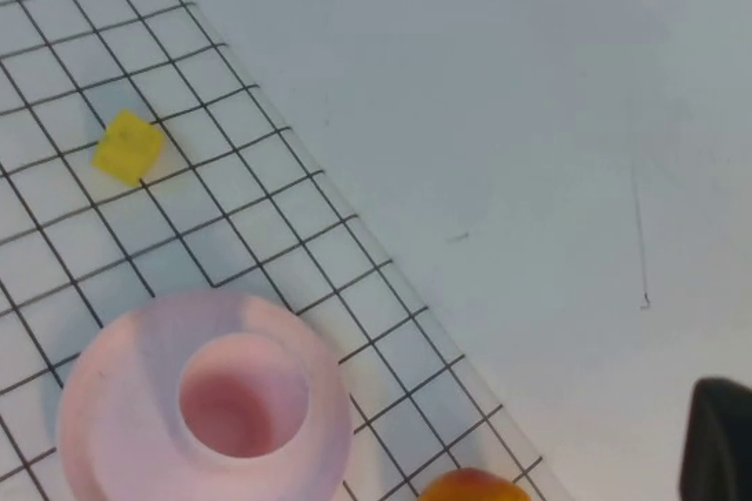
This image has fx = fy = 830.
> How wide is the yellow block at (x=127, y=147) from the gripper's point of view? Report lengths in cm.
Close to 4.2 cm.
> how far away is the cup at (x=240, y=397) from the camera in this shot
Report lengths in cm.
Close to 54.5 cm.
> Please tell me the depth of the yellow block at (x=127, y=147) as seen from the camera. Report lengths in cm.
The yellow block at (x=127, y=147) sits about 62.1 cm away.
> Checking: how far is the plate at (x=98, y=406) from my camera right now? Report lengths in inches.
21.2 in from the camera.
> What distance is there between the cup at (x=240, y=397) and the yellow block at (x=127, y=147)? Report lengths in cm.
It's about 21.0 cm.
